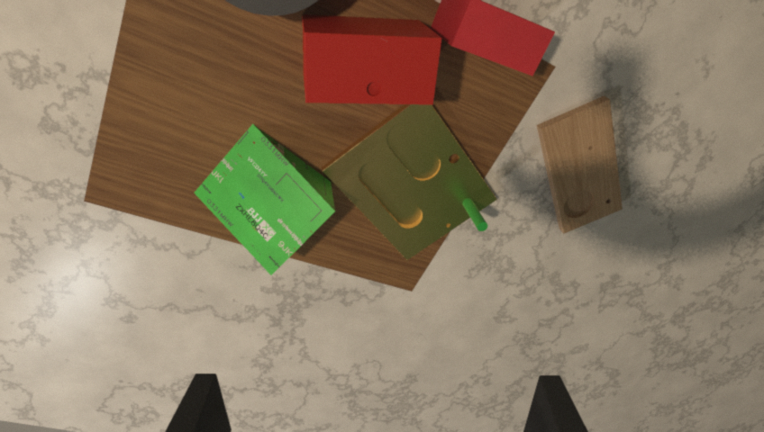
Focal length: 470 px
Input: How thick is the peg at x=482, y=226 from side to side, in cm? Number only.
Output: 1.1
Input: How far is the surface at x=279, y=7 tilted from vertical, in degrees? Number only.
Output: 90
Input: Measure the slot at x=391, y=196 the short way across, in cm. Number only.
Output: 2.9
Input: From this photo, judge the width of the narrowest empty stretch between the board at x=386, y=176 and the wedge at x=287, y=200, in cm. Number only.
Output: 0.4
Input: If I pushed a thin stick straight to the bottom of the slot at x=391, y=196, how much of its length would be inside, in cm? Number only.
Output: 0.7
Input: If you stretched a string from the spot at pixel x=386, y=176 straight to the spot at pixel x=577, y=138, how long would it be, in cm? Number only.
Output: 20.4
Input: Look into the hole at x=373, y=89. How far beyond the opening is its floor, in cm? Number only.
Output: 0.3
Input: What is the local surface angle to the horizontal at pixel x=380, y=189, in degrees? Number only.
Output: 0
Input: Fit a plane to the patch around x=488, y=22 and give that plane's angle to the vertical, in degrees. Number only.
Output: 90
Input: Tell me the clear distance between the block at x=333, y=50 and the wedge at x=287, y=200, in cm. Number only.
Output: 6.6
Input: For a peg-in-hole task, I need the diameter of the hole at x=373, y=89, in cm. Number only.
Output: 1.1
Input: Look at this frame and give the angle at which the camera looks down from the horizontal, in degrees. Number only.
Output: 56
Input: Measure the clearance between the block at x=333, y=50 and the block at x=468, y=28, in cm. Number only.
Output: 1.1
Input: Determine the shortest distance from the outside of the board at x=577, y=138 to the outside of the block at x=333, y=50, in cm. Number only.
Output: 14.5
